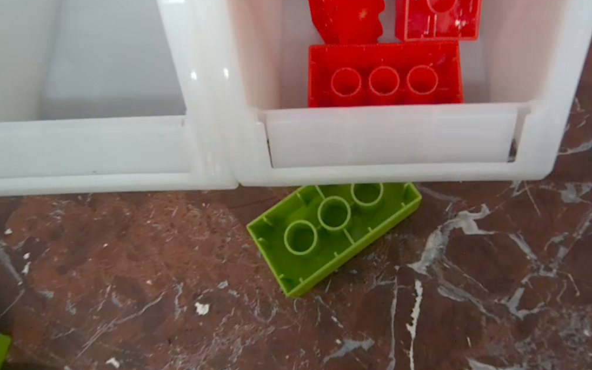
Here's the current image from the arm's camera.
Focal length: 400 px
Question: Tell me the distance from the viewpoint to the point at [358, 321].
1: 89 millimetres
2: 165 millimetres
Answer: 2: 165 millimetres

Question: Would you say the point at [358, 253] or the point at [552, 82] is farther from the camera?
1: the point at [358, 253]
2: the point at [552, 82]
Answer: 1: the point at [358, 253]

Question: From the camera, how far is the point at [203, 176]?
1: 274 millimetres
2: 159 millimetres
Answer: 2: 159 millimetres

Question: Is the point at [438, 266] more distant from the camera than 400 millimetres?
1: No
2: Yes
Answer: 1: No

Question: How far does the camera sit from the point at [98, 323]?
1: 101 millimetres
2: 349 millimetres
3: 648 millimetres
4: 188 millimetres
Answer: 4: 188 millimetres

